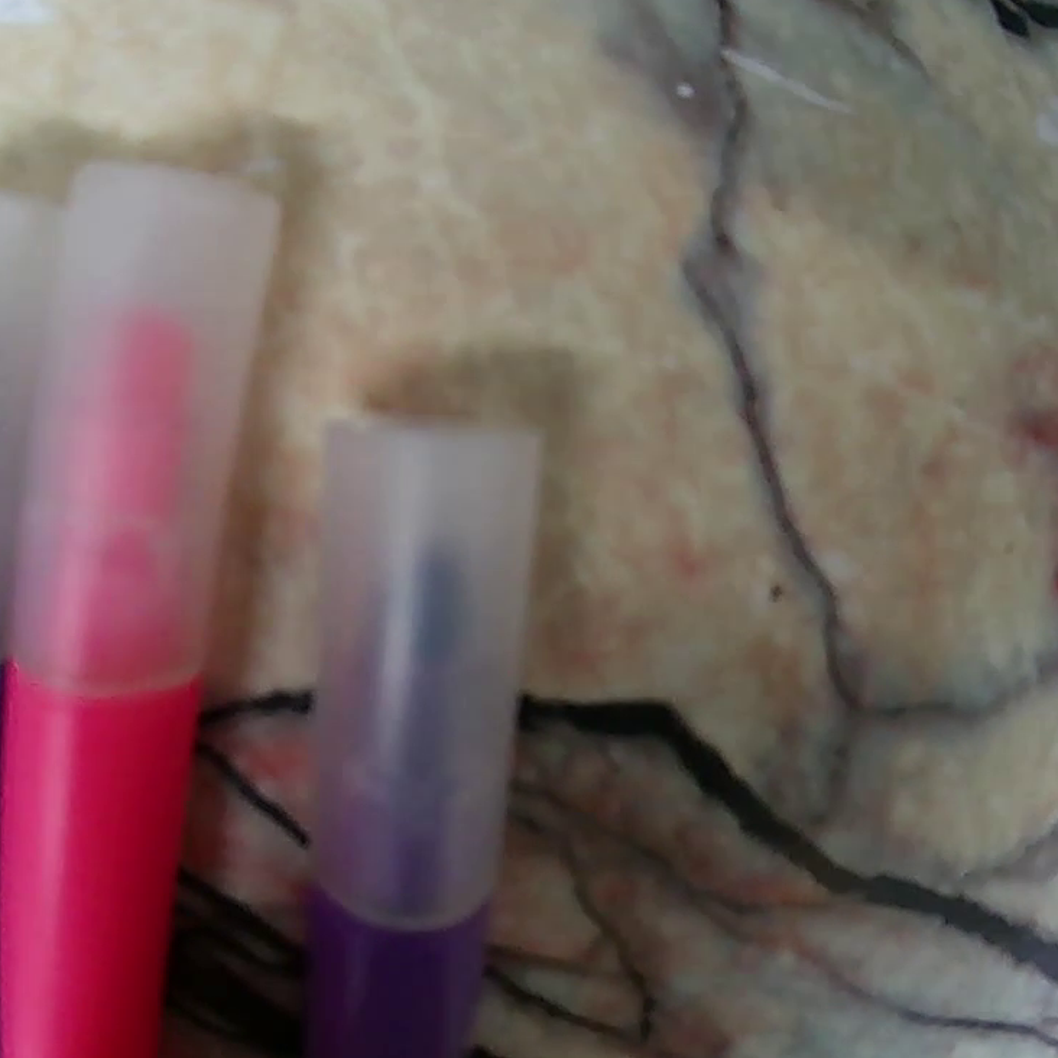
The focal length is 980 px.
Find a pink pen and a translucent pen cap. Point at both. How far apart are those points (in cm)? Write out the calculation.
Pink pen: pixel (164, 275), depth ≈ 6.4 cm
Translucent pen cap: pixel (427, 512), depth ≈ 6.1 cm
Difference across the image ≈ 2.5 cm
Depth difference = 6.4 − 6.1 = 0.3 cm
Straight-line distance = √(difference across the image² + depth difference²) = √(2.5² + 0.3²) = 2.5 cm
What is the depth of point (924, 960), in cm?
8.7
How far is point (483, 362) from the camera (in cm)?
7.3
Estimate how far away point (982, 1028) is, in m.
0.090
